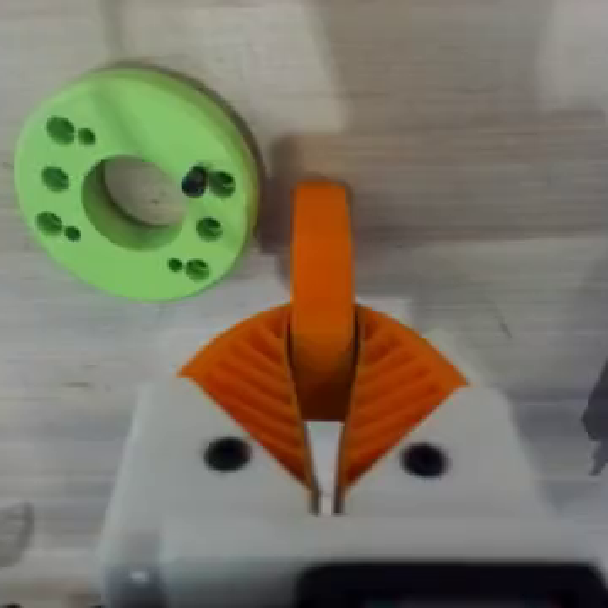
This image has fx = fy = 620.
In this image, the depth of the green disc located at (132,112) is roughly 8.1 in.
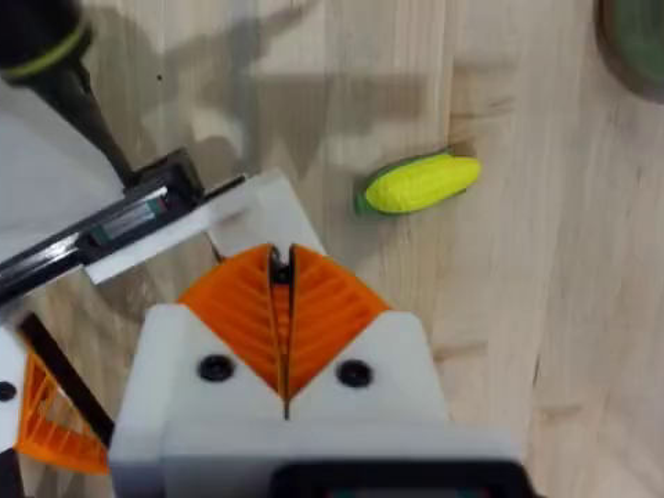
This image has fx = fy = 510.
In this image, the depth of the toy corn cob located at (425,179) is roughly 13.9 in.
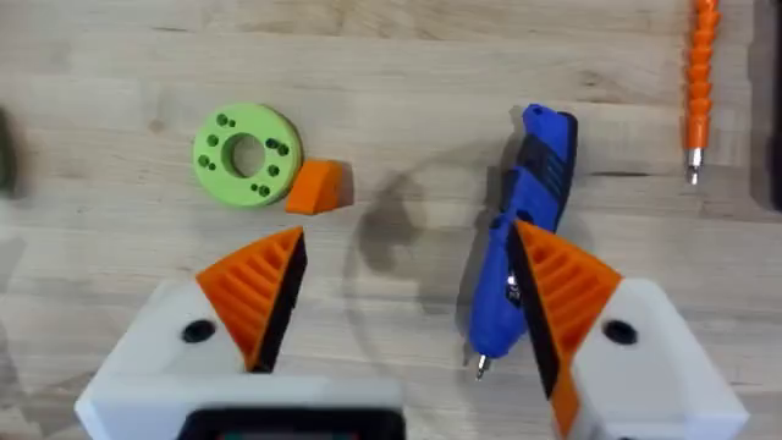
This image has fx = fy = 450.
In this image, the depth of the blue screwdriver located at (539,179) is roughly 13.5 in.
